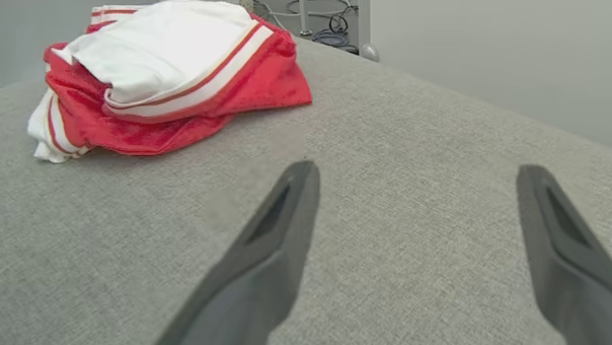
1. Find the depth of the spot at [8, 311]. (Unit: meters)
0.265 meters or so.
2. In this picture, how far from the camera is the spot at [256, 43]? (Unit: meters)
The camera is 0.396 meters from the spot at [256, 43].
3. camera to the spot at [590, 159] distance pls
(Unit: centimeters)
The camera is 32.2 centimeters from the spot at [590, 159].
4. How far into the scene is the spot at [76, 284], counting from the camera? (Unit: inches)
Depth: 10.6 inches.
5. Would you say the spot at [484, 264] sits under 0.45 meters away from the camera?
Yes
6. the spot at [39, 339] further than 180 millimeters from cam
Yes
